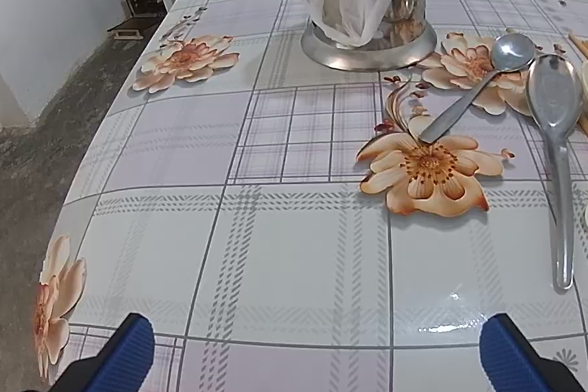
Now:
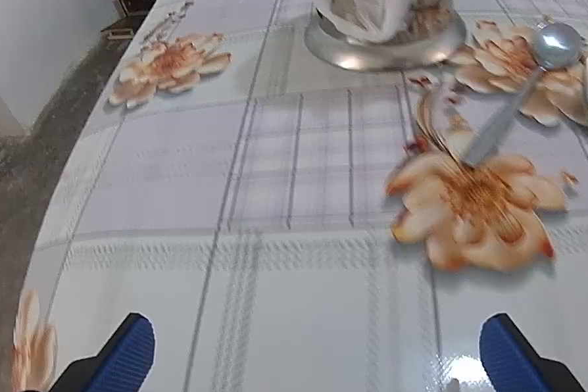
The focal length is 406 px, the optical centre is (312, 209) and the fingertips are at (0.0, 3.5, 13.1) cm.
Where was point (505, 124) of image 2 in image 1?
[459, 113]
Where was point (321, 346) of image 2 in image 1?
[302, 264]
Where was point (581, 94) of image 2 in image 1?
[525, 90]
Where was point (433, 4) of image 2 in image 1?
[407, 18]
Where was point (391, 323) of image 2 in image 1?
[355, 249]
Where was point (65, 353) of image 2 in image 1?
[93, 279]
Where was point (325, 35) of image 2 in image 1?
[317, 41]
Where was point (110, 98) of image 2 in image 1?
[133, 86]
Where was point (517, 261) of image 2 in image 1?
[456, 210]
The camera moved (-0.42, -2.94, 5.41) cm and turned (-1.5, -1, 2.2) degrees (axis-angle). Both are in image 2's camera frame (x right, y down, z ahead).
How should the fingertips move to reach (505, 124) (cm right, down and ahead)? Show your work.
Same point in image 1: (459, 113)
Lens distortion: too large to triangulate
Depth ≈ 20.0 cm
Right of the camera ≈ 10.5 cm
Down from the camera ≈ -4.7 cm
From the fingertips = (right, down, depth) - fingertips = (10.5, -4.7, 20.0) - (0.0, 3.5, 13.1) = (10.5, -8.2, 6.9) cm
Between the fingers? no
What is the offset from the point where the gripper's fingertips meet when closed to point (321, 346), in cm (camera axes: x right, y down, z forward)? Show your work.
Same point in image 1: (302, 264)
Lens distortion: small
Corrected for the turn = (302, 264) rotated by (1.5, 1, -2.2) degrees = (311, 253)
Shift in y = 253 - 346 = -93 px
Pixels from centre = 253 - 209 = 44 px
Depth = (focal length · move down - pixels from centre · move ahead) / shift = (406 · (-2.94) - 44 · 5.41) / (-93) = (-1193.64 - 238.04) / (-93) = -1431.68 / (-93) = 15.4 cm
Right of the camera ≈ 0.4 cm
Down from the camera ≈ 5.4 cm
From the fingertips = (right, down, depth) - fingertips = (0.4, 5.4, 15.4) - (0.0, 3.5, 13.1) = (0.4, 1.9, 2.3) cm
Between the fingers? no
